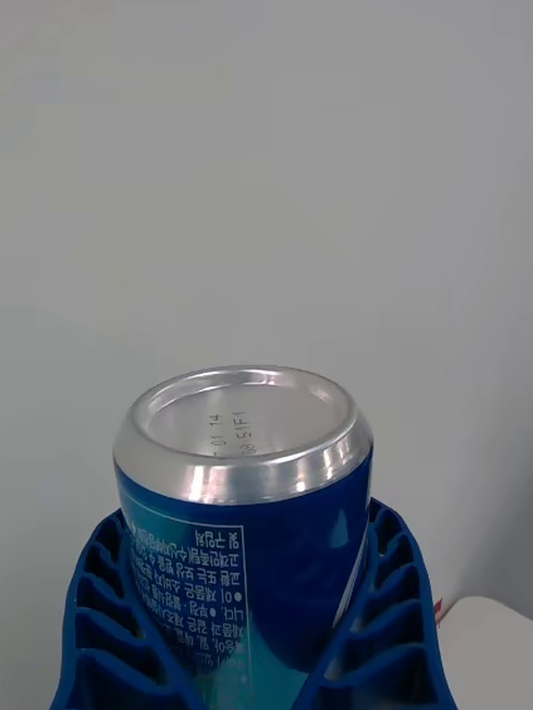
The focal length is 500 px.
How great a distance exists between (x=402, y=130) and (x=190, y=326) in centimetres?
21.1

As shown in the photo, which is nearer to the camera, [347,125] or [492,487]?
[347,125]

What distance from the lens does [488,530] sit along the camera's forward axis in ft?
2.093

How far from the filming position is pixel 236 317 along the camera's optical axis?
11.03 inches

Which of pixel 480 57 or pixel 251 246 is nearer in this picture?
pixel 251 246

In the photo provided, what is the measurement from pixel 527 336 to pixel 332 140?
0.409 metres

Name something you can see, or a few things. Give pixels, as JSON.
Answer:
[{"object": "can", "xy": [247, 535]}]

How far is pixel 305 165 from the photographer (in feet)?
0.942

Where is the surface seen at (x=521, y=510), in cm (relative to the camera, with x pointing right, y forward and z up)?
(36.0, 70.8, -22.0)

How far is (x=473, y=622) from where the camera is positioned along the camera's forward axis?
2.025ft

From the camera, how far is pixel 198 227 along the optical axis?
253mm

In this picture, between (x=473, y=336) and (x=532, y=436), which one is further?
(x=532, y=436)

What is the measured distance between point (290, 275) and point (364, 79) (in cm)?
13.4

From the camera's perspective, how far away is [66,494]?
23.9cm

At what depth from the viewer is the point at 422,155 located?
0.366 meters

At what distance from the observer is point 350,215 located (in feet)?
1.060

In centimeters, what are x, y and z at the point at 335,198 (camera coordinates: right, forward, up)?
(4.3, 31.0, 9.9)

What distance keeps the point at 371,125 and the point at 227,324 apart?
6.47 inches
